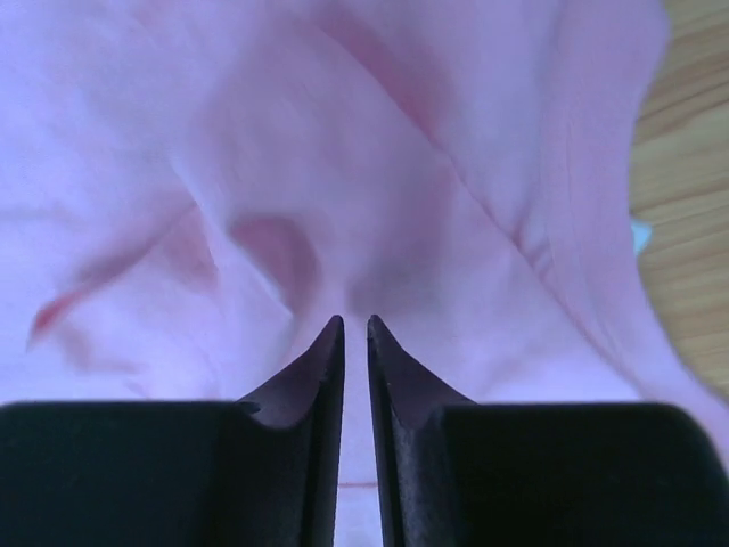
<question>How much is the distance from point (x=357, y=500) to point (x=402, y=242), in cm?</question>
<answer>Around 12.9 centimetres.</answer>
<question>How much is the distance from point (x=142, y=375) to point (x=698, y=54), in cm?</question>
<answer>Around 21.7 centimetres.</answer>
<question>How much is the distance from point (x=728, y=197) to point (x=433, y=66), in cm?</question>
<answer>Around 9.6 centimetres.</answer>
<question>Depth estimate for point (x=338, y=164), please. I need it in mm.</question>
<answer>Estimated at 137 millimetres.</answer>
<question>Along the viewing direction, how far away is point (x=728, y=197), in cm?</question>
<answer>12.9 centimetres, roughly.</answer>
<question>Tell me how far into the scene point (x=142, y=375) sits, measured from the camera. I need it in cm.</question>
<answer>18.3 centimetres or so.</answer>
